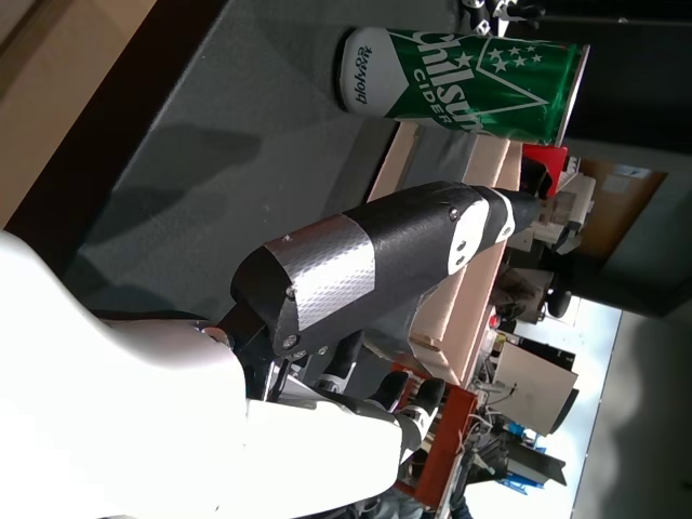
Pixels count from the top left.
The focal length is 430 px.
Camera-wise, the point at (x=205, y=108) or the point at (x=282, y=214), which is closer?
the point at (x=205, y=108)

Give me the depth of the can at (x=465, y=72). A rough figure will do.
22cm

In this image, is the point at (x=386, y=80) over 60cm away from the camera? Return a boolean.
false

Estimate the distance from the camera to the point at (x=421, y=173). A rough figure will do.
35cm

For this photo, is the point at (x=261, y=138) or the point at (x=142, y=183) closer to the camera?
the point at (x=142, y=183)

